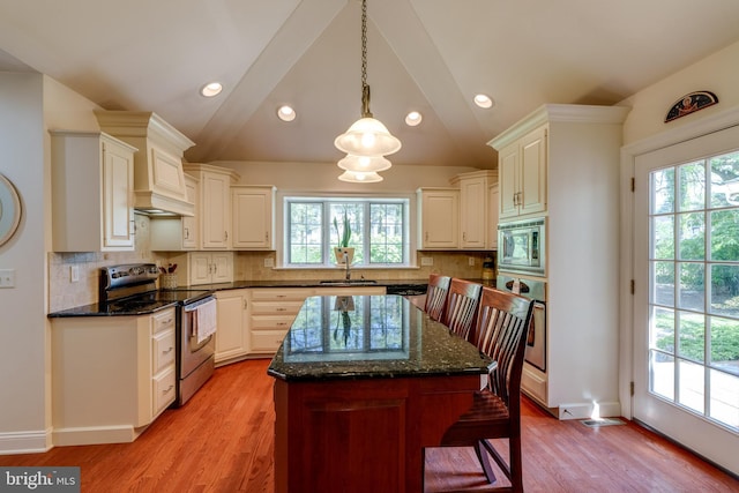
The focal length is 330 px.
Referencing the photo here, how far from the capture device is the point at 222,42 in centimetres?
250

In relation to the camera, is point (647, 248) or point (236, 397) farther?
point (236, 397)

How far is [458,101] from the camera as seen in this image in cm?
333

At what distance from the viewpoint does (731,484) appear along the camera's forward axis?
1.75 m

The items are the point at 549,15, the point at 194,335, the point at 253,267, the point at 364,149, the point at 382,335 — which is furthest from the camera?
the point at 253,267

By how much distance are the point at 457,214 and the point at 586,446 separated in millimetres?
2655

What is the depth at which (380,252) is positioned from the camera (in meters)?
4.43

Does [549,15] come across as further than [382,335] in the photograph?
Yes

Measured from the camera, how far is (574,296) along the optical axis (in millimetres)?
2455

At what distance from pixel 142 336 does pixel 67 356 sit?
0.46 meters

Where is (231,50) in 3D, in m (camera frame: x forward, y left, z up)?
(2.62, 1.11, 1.58)

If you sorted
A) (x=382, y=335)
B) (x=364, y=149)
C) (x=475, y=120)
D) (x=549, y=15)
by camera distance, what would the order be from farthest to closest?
1. (x=475, y=120)
2. (x=549, y=15)
3. (x=364, y=149)
4. (x=382, y=335)

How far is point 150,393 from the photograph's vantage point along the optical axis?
223cm

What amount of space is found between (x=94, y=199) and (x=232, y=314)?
5.70ft

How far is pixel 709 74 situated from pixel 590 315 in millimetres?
1655

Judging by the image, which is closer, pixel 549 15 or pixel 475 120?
pixel 549 15

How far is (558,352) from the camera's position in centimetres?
245

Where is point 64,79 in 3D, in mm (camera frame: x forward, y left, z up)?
(2145, 2010, 1102)

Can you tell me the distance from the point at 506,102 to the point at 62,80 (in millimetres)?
3396

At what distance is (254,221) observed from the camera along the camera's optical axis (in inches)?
153

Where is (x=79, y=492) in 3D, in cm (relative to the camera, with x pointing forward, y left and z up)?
(173, 154, -131)

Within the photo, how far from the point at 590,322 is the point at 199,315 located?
3.15 meters

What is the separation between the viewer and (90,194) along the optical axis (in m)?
2.14
